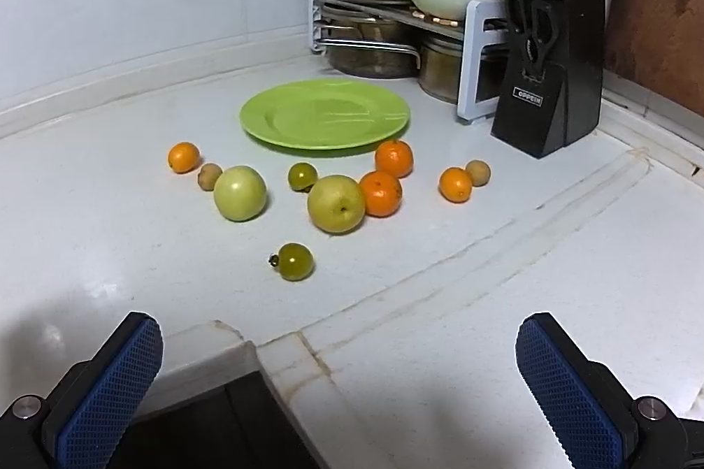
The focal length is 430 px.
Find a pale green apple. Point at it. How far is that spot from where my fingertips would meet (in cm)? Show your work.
Where the fingertips would meet: at (343, 304), depth: about 12.9 cm
Pale green apple: at (240, 192), depth: about 37.6 cm
Ahead = object depth - fingertip depth = 37.6 - 12.9 = 24.7 cm
Right of the fingertips: about -9.0 cm
Down from the fingertips: about -3.0 cm
Total distance = sqrt(ahead^2 + right^2 + down^2) = sqrt(24.7^2 + (-9.0)^2 + (-3.0)^2) = 26.5 cm
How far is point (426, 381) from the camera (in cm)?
25.3
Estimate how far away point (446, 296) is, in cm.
31.6
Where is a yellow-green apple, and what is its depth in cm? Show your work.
Position in the image: (335, 203)
Opposite edges: (336, 175), (336, 235)
Size in the image = 235 - 175 = 60 px
Actual size: about 5.1 cm
Depth = focal length * actual size / size in the image = 430 * 5.1 / 60 = 36.5 cm
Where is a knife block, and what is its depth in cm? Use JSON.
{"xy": [547, 70], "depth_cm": 45.1}
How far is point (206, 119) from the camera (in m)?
0.59
